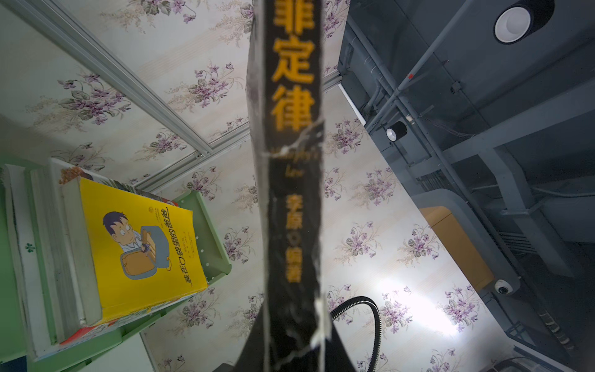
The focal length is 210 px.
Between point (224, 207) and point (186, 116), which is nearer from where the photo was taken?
point (186, 116)

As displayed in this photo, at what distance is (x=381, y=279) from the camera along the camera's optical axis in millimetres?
711

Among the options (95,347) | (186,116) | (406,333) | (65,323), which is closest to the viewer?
(65,323)

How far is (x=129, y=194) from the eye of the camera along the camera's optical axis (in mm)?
289

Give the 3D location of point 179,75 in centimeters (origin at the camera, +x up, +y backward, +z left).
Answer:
(23.0, -47.4, 25.9)

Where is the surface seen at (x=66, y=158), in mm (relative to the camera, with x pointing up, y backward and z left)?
(54, -482, 526)

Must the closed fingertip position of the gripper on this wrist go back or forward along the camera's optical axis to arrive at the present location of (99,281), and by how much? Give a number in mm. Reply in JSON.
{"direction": "forward", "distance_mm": 103}

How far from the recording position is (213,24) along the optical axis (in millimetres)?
425

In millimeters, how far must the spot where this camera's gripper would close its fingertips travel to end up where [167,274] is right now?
274

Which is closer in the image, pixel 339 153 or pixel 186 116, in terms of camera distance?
pixel 186 116

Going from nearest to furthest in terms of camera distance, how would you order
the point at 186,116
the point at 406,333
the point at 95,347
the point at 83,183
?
the point at 83,183 < the point at 95,347 < the point at 186,116 < the point at 406,333

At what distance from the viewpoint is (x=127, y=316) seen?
220 millimetres

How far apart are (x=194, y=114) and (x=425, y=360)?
3.275ft

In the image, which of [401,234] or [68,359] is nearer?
[68,359]

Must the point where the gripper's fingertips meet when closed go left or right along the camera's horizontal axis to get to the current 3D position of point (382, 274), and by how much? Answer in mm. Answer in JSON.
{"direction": "right", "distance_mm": 302}

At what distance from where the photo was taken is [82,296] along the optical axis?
190mm

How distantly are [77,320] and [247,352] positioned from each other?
0.741ft

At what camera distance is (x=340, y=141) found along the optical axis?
2.594 ft

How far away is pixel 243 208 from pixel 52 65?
1.727ft

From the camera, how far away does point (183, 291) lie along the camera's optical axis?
307 millimetres

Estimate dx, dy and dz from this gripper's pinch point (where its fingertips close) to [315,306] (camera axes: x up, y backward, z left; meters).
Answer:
(0.025, 0.049, -0.005)

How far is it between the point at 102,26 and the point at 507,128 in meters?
2.375

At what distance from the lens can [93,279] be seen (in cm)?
19.6

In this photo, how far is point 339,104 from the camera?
0.810m

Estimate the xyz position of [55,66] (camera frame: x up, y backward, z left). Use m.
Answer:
(0.179, -0.339, 0.389)

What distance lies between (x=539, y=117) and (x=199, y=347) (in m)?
2.314

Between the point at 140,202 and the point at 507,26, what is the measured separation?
5.812 feet
